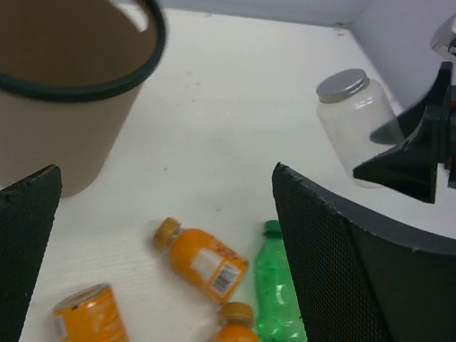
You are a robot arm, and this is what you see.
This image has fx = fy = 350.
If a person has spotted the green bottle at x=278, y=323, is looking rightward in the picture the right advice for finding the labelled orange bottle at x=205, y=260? no
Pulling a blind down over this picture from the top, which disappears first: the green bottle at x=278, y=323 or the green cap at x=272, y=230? the green cap
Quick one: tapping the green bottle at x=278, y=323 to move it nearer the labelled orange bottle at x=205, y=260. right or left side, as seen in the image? right
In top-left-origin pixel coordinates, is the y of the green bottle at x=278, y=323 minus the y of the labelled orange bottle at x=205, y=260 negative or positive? positive
